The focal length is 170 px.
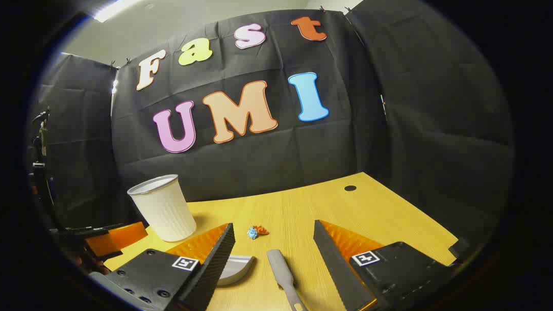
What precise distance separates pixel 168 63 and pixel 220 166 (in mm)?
915

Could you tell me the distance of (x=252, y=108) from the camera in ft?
2.753

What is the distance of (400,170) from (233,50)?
1370mm

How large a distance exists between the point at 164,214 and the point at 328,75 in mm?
1110

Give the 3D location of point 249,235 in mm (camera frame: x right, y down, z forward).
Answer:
(-90, 313, 490)

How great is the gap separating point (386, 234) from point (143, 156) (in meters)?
1.382

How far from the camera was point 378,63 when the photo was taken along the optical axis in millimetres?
735

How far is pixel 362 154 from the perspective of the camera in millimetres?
893

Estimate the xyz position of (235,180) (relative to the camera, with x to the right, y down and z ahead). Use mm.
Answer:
(-234, 161, 899)

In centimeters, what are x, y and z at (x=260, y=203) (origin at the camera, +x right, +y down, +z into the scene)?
(-7.5, 26.9, 76.7)

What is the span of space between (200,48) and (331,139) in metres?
1.086

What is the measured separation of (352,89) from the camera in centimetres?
81.7

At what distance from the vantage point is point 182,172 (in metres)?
0.881

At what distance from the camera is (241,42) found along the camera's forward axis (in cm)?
76.4

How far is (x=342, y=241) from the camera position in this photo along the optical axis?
110 mm

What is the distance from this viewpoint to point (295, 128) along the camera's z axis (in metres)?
0.855

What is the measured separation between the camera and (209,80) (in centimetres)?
80.3

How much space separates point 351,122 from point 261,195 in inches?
27.40
